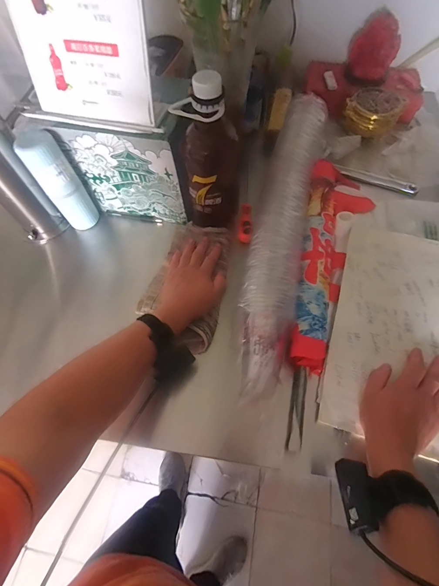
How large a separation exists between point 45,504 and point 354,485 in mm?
328

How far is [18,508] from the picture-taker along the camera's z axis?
22.7cm

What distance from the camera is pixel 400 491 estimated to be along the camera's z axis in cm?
32.4

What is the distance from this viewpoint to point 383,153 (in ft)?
2.253

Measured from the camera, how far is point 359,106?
665mm

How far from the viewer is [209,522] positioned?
43.80 inches

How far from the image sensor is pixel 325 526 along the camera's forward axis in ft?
3.494

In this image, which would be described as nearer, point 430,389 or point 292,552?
point 430,389

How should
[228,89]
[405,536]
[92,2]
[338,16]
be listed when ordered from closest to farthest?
[405,536], [92,2], [228,89], [338,16]

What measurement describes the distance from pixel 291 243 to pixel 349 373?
23.3cm

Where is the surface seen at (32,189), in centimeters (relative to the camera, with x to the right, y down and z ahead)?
(-37.5, -20.8, 58.6)

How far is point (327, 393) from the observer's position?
45.0 cm

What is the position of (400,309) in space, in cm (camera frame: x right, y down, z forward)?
(30.4, 2.7, 49.0)

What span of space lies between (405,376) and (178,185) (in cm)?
48.9

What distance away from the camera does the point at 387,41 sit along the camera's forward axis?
0.665m

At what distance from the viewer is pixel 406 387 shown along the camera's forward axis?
415mm

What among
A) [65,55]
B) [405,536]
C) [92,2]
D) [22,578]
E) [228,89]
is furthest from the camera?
[22,578]

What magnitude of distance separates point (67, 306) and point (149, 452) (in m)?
0.708

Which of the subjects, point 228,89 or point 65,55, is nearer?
point 65,55

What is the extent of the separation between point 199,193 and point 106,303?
64.4 centimetres

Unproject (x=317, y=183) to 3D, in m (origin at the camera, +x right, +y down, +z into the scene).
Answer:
(0.202, -0.226, 0.604)

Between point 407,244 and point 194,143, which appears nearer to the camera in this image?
point 194,143

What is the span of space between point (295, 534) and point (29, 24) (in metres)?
1.540
